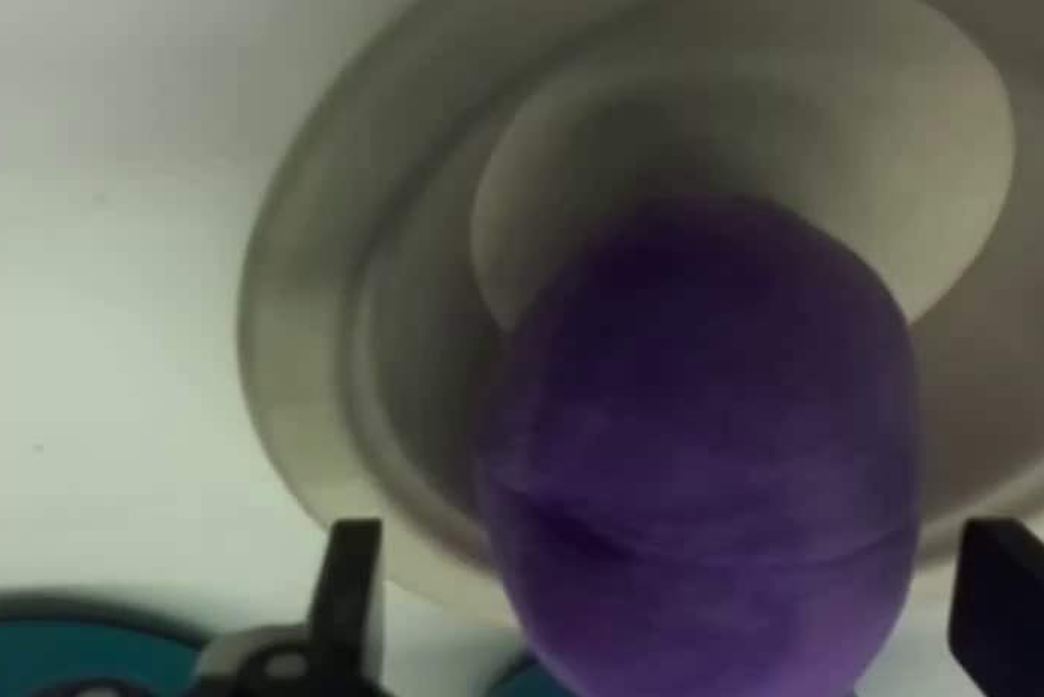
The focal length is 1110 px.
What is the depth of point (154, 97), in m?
0.168
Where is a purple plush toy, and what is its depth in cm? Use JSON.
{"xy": [701, 427], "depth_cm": 14.3}
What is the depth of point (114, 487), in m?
0.239
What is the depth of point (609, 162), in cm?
17.9
